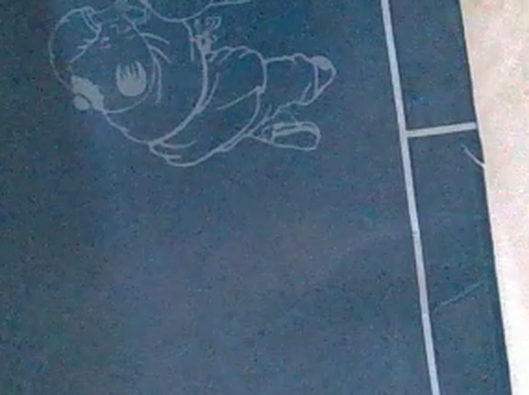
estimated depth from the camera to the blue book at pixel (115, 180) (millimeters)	90
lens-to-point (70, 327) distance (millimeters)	91
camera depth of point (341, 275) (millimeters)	92
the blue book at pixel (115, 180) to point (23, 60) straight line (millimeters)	19
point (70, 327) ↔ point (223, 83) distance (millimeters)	36
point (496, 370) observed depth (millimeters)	94
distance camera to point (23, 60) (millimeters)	88
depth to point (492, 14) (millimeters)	92
